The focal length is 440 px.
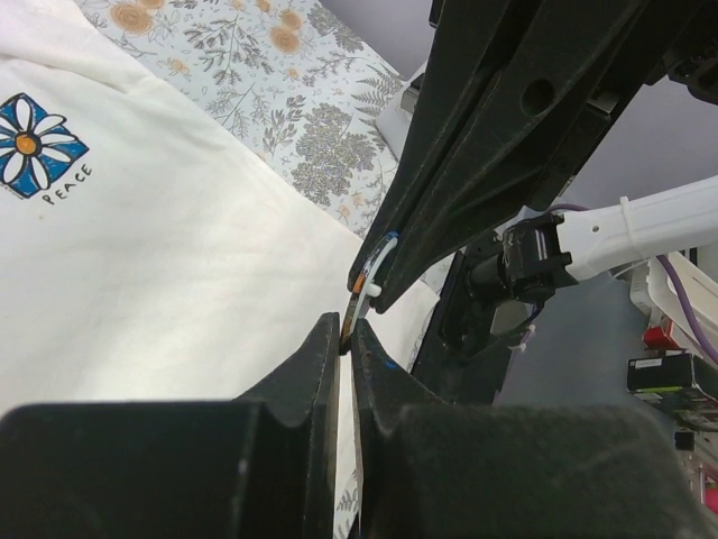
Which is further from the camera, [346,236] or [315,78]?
[315,78]

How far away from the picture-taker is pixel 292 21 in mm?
585

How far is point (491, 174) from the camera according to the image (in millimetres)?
154

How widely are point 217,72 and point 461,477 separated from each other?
55.3cm

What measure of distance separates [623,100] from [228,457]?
0.542ft

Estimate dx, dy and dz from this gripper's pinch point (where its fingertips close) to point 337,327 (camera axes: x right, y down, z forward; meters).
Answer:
(-0.003, -0.001, -0.012)

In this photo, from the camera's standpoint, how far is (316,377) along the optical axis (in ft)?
0.302

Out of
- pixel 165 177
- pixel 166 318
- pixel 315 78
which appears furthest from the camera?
pixel 315 78

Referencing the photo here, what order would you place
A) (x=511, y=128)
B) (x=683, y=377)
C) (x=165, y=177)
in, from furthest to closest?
(x=683, y=377), (x=165, y=177), (x=511, y=128)

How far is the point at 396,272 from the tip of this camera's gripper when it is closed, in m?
0.025

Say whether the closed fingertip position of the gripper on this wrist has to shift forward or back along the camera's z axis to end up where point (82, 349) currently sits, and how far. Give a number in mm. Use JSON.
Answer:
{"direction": "forward", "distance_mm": 200}

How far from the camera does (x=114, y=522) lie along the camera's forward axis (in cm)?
2.9

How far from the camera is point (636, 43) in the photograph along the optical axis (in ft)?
0.438

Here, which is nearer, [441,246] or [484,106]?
[484,106]

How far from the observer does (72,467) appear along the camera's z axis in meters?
0.031

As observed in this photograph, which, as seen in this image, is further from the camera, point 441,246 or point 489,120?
point 441,246

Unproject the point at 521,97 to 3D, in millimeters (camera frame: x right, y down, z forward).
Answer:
(48, -50, 123)

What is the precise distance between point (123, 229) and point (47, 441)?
40.8cm

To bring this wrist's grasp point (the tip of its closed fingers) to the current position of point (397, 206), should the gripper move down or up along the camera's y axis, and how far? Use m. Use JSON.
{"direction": "up", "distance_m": 0.040}

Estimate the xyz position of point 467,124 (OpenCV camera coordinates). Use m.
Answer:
(0.035, -0.045, 0.133)

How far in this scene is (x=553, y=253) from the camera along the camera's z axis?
461mm

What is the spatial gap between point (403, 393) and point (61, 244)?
38.2cm

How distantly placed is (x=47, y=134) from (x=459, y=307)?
0.469 meters

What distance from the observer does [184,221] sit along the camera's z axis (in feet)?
1.385

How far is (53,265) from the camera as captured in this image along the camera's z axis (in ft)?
1.175

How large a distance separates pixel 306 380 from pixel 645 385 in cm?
75.6

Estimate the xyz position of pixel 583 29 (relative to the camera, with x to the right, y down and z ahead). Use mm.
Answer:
(60, -62, 111)
